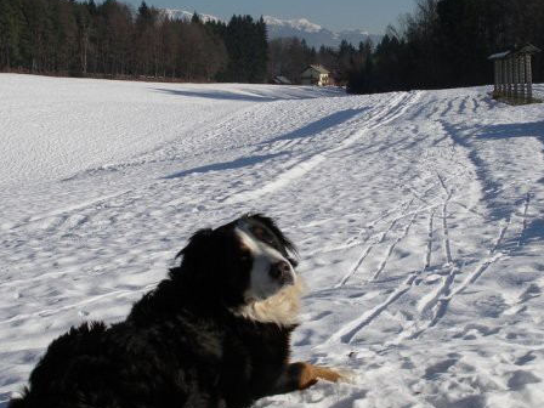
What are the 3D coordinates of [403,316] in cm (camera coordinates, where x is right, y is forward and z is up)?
(125, 568, -107)

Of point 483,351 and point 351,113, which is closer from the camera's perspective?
point 483,351

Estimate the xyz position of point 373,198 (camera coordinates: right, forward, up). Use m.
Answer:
(2.06, 12.11, 0.11)

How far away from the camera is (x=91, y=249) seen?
946 cm

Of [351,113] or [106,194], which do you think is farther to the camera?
[351,113]

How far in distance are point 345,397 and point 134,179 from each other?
51.0 feet

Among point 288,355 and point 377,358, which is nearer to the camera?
point 288,355

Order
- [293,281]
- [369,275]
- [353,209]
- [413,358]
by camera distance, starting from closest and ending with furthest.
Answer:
[293,281]
[413,358]
[369,275]
[353,209]

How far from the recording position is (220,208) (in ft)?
40.2

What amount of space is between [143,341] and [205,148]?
82.6 feet

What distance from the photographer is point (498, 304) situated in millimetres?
5724

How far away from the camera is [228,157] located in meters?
21.9

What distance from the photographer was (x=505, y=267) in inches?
271

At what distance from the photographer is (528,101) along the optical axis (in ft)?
94.0

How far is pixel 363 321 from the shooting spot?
5.55 meters

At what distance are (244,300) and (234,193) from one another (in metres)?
10.2

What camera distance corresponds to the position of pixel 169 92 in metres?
60.9

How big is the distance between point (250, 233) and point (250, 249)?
0.55ft

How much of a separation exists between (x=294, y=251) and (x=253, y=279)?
0.66m

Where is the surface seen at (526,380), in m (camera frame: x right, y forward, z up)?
(1.48, 3.45, -1.03)

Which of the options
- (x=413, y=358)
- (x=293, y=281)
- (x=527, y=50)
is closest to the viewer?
(x=293, y=281)

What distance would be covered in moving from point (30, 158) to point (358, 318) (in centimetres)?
2553

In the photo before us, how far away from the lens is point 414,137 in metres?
21.4
